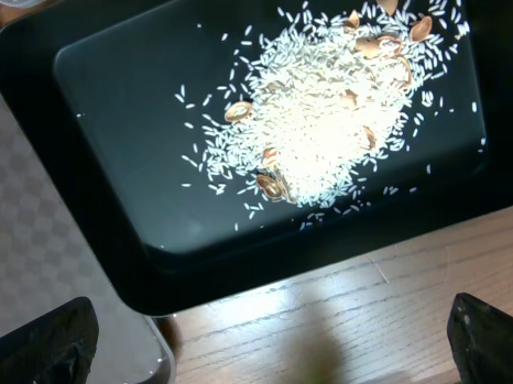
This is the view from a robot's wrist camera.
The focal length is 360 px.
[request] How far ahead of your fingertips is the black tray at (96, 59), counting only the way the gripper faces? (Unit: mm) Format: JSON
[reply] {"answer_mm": 163}
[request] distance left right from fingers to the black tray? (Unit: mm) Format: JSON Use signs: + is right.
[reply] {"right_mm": -106}
